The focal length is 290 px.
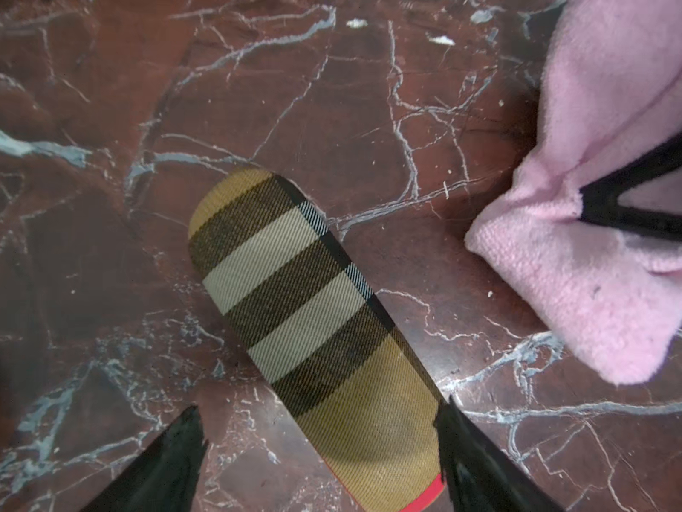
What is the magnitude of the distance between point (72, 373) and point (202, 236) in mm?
96

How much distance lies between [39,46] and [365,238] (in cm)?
19.0

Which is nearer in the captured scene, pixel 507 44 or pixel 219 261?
pixel 219 261

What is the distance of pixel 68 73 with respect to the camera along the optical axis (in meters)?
0.134

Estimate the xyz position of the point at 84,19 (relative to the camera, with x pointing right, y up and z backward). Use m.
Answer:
(-0.132, 0.113, -0.135)

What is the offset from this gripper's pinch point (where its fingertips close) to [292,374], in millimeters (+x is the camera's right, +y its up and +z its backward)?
(-13, 4, -23)

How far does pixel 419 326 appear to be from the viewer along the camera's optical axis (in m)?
0.164

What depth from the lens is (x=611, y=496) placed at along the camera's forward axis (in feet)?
0.604

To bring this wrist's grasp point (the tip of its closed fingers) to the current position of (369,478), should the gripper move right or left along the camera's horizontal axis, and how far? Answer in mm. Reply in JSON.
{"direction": "right", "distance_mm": 18}

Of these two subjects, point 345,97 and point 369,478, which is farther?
point 345,97

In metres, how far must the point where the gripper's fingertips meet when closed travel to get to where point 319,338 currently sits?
0.030

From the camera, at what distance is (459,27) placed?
0.556ft

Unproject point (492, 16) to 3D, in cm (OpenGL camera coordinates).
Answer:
(8.7, 13.0, -17.3)

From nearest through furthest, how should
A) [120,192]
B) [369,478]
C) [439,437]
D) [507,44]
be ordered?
[439,437], [369,478], [120,192], [507,44]

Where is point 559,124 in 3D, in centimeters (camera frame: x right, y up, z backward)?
(11.4, 6.5, -16.0)

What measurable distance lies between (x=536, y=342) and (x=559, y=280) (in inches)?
2.02

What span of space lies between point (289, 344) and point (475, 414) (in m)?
0.121

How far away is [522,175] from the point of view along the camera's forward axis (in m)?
0.166

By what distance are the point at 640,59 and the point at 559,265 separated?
9.7cm

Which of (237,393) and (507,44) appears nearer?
(237,393)

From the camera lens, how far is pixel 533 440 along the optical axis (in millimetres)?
176

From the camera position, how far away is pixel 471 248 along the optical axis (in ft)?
0.542

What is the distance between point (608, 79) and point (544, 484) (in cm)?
20.7

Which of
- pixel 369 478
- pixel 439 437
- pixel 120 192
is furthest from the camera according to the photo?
pixel 120 192

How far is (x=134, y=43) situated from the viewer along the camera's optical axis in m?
0.139

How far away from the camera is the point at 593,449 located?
18.2 cm

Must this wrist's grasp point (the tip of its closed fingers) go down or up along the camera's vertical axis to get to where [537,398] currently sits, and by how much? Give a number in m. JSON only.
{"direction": "down", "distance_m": 0.028}
